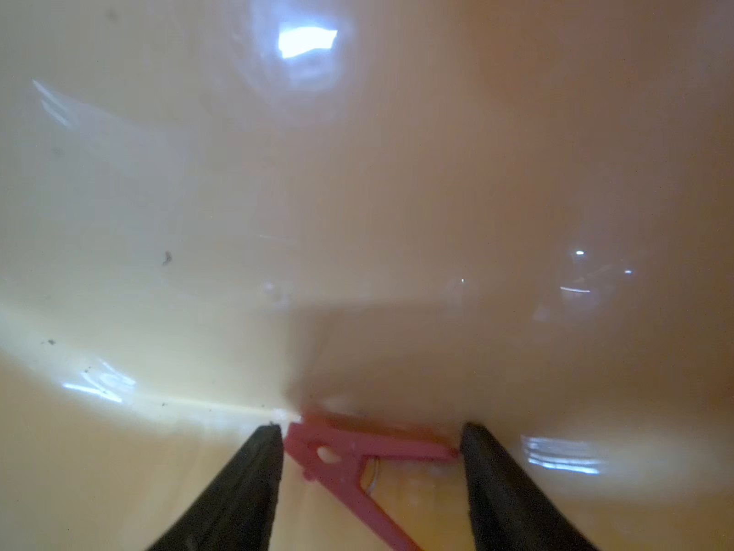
- For the fingers to point straight at the red clothespin, how much horizontal and vertical travel is needed in centimeters?
- 0.5 cm left and 0.5 cm down, then it's aligned.
